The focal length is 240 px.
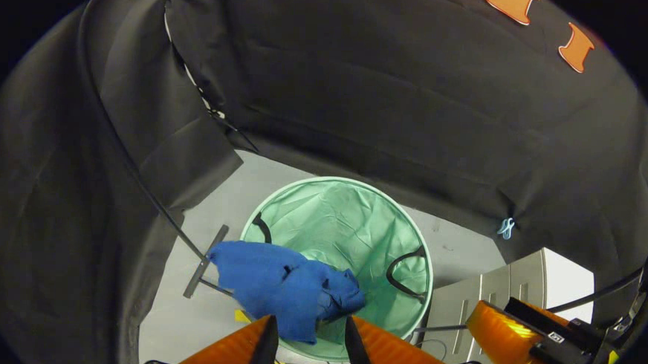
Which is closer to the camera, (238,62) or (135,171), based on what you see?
(135,171)

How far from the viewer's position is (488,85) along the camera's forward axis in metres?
0.527

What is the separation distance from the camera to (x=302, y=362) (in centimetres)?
49.2

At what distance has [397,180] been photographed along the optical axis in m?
0.996

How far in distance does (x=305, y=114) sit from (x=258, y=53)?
0.299m

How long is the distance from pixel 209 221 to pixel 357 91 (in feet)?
2.378

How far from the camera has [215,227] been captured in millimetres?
789

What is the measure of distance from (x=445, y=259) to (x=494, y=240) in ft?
1.412

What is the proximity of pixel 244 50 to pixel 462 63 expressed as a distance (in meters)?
0.639

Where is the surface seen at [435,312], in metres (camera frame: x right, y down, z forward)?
(0.387, 0.483, 0.625)

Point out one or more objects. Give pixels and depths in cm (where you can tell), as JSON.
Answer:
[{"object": "green laundry hamper", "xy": [347, 218], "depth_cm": 58.4}, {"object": "blue knitted garment", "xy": [287, 289]}]

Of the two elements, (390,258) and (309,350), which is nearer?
(309,350)

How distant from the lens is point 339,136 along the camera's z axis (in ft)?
2.840

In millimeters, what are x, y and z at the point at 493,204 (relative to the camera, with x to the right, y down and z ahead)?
(833, 90, 946)

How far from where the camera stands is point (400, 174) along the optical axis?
962 millimetres

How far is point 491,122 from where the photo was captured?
62.8 cm

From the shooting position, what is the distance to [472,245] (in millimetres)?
987

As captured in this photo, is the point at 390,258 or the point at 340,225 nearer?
the point at 390,258
